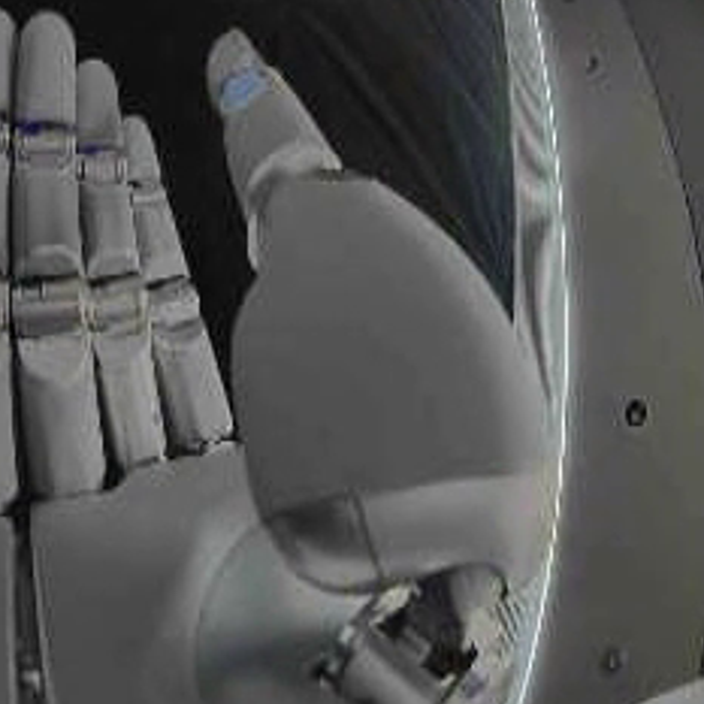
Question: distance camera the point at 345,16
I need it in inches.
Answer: The depth is 36.3 inches.

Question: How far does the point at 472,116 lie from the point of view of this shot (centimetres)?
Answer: Roughly 146.2 centimetres.

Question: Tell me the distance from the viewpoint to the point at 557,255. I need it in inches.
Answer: 60.7 inches from the camera.

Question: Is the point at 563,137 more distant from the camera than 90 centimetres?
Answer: Yes.

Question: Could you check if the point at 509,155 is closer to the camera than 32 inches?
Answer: No.

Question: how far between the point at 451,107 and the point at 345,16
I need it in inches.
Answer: Roughly 21.5 inches in a straight line.

